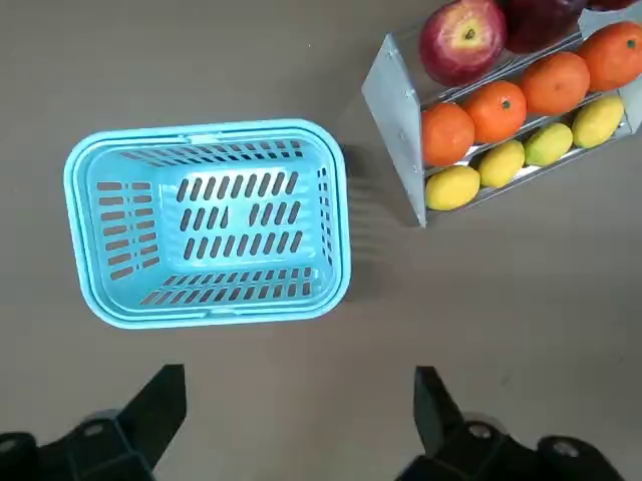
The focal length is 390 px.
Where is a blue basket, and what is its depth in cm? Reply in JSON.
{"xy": [206, 224], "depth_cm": 62.7}
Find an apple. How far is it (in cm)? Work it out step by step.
Pixel: (462, 39)
Edges: (419, 43), (505, 43)
Span in the image = 505 - 419 = 86 px
Physical span ≈ 7.7 cm
Depth = focal length × physical span / span in the image = 390 × 7.7 / 86 = 34.9 cm
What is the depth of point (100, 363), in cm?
65.9
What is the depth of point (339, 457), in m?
0.693
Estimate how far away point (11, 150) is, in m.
0.605
